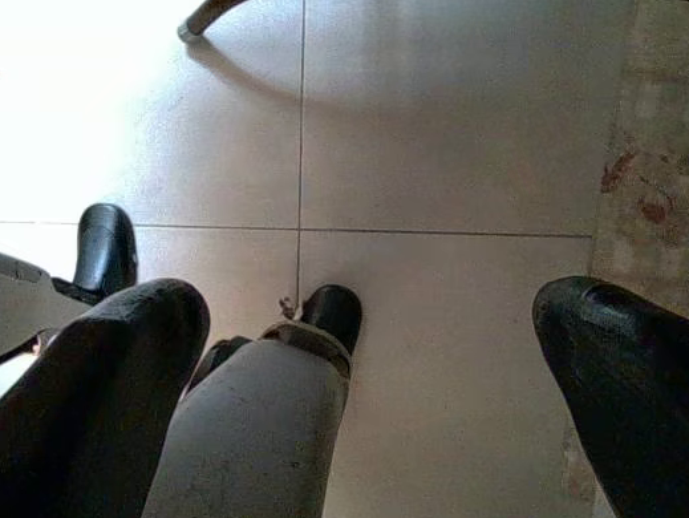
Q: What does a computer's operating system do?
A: It manages the computer's hardware and lets other programs run on it.
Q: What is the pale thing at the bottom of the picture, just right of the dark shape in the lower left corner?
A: It looks like a person's leg in grey trousers.
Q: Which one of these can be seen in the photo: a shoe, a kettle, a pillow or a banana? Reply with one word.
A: Shoe
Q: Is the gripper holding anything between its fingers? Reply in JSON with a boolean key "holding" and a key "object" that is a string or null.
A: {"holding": false, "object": null}
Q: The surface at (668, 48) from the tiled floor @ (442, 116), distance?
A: The surface at (668, 48) and the tiled floor @ (442, 116) are 0.251 m apart.
